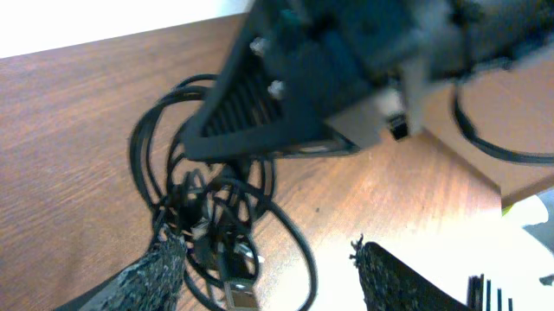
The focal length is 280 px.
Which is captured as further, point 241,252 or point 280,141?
point 241,252

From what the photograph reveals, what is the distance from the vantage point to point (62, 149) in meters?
0.34

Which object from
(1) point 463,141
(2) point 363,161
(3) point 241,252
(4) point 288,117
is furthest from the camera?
(1) point 463,141

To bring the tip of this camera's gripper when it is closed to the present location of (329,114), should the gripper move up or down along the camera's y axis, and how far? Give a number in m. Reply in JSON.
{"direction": "up", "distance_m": 0.045}

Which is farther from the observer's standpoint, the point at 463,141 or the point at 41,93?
the point at 463,141

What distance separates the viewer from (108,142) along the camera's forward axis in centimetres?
37.1

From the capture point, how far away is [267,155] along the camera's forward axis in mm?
117

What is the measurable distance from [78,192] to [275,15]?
32.4 cm

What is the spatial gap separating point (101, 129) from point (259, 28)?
1.161 ft

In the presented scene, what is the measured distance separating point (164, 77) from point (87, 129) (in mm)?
164

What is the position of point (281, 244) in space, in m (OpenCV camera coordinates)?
(0.005, 0.118, 0.375)

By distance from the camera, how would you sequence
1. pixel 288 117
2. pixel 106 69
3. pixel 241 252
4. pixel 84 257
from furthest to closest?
pixel 106 69
pixel 84 257
pixel 241 252
pixel 288 117

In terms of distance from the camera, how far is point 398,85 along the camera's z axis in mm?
77

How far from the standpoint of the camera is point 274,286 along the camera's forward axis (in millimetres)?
337

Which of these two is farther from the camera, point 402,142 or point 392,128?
point 402,142

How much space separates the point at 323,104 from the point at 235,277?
3.44 inches

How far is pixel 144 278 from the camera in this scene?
0.220 feet

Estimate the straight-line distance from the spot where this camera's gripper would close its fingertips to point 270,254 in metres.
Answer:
0.28

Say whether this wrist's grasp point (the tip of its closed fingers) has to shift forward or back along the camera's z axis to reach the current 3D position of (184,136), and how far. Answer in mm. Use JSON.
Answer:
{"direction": "forward", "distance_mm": 46}

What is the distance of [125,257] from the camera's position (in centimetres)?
29.4

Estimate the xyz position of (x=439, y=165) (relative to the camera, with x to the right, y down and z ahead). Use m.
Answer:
(0.382, 0.022, 0.660)

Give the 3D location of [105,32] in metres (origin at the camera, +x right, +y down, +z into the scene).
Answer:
(-0.300, -0.215, 0.483)

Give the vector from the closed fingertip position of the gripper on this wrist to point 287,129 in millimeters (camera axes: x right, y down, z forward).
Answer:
(5, -44, 8)

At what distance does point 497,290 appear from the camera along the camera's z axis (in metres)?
0.45

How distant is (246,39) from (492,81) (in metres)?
0.72

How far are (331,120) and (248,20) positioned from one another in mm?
63

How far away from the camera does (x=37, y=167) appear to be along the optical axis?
12.49 inches
